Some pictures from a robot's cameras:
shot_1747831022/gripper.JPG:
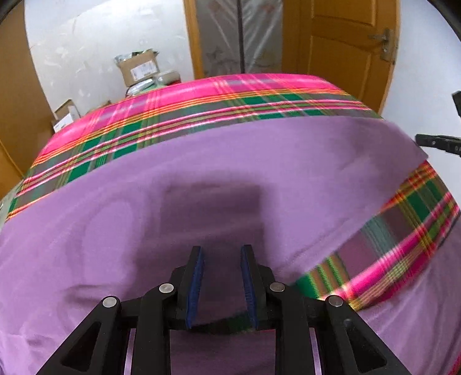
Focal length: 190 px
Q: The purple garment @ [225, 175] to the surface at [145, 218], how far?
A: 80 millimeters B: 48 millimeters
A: A
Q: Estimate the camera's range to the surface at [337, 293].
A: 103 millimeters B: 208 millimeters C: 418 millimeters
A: A
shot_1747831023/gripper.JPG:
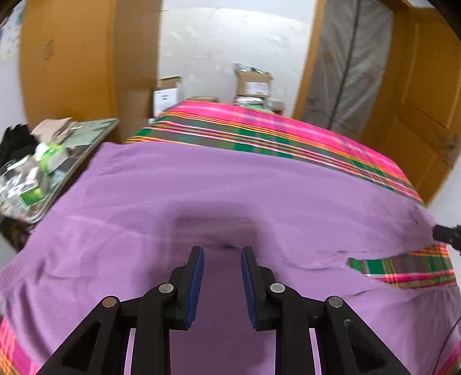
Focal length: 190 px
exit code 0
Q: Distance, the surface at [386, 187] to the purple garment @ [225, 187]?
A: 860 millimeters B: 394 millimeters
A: B
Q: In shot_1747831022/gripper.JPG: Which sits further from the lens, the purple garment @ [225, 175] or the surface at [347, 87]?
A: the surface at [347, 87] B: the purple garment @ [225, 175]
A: A
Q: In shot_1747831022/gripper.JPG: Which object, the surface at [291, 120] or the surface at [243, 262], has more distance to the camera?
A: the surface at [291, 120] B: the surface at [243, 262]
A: A
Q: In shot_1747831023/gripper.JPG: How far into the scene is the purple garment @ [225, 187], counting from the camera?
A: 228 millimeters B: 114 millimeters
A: A
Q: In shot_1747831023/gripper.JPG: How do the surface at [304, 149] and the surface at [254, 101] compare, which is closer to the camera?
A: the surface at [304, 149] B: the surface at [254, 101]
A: A
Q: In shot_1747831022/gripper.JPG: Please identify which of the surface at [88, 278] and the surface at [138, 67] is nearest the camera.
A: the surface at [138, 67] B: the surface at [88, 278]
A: B
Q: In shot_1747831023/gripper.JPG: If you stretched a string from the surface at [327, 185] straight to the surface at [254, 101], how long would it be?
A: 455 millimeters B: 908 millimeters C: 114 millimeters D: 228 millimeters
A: B
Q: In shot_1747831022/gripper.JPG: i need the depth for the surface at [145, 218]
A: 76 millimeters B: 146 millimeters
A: B
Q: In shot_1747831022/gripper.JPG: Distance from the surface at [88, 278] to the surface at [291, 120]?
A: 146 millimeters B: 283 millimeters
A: B
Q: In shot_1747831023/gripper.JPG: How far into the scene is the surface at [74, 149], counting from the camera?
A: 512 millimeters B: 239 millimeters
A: A
